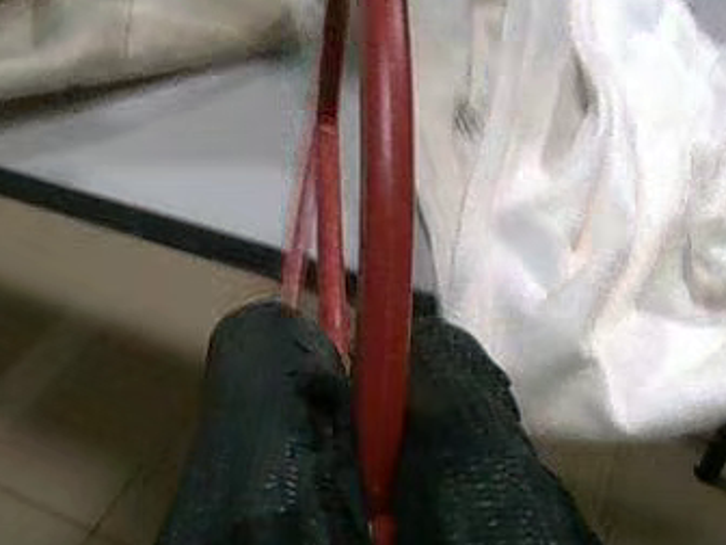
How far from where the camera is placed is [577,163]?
324 mm

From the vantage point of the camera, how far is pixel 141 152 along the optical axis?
354mm

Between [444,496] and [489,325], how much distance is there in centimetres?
22.0

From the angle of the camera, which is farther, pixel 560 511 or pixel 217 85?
pixel 217 85

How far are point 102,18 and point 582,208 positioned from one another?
229 mm

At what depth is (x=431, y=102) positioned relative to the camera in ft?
1.24

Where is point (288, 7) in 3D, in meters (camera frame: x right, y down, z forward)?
(-0.039, -0.134, 0.444)

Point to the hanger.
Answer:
(374, 89)

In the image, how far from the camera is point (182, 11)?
16.05 inches

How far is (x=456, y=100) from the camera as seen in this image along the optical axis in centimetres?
37.4

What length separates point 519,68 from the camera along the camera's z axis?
359 millimetres

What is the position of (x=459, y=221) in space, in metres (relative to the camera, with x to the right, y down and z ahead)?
(0.033, -0.018, 0.320)

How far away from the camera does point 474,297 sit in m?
0.29

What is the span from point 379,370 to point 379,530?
1.3 cm

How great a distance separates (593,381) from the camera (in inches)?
10.20

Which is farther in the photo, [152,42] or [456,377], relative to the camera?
[152,42]

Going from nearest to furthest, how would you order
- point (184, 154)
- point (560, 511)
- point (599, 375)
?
point (560, 511)
point (599, 375)
point (184, 154)

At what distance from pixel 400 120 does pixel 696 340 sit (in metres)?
0.22
